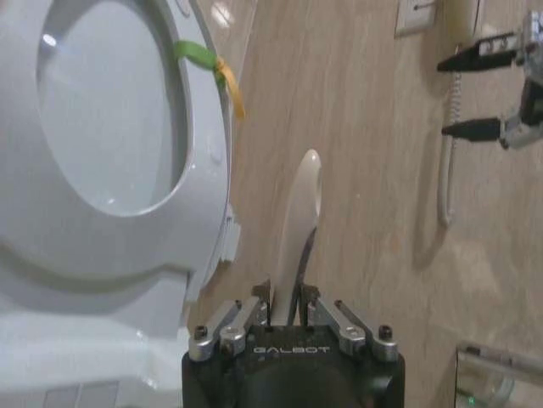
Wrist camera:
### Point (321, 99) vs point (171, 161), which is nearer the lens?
point (171, 161)

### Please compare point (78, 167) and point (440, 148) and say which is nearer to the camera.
point (78, 167)

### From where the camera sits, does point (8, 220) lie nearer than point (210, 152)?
yes

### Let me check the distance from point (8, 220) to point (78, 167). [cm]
10.6

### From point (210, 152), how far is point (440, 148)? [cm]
50.4

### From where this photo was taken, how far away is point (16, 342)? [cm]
27.4

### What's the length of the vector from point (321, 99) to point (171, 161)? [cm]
50.8

